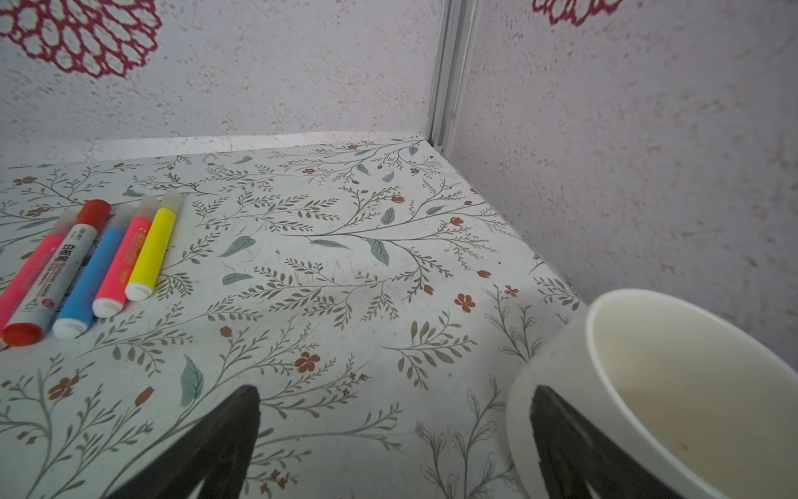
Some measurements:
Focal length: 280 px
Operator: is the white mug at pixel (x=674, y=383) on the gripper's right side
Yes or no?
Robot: yes
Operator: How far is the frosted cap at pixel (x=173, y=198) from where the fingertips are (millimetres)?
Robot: 328 millimetres
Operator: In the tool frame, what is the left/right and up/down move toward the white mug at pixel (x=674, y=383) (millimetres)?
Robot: 138 millimetres right / 32 millimetres down
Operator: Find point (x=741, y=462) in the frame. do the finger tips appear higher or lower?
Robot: higher
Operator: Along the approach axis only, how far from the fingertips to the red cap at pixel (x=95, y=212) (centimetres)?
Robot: 18.4 centimetres
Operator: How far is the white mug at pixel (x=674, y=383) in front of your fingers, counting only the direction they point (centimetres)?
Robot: 3.0 centimetres
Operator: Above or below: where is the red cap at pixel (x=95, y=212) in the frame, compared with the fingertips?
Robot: above
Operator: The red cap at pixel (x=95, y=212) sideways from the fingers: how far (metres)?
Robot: 0.276 metres left
